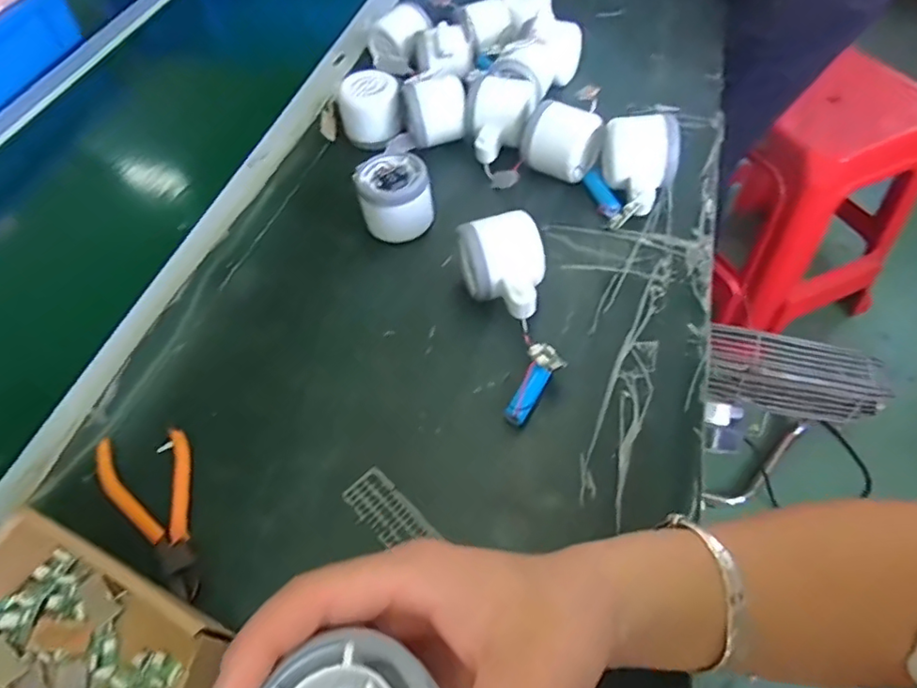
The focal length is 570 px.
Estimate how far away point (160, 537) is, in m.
0.352
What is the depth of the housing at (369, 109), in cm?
56.5
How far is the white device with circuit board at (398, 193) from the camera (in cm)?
48.6
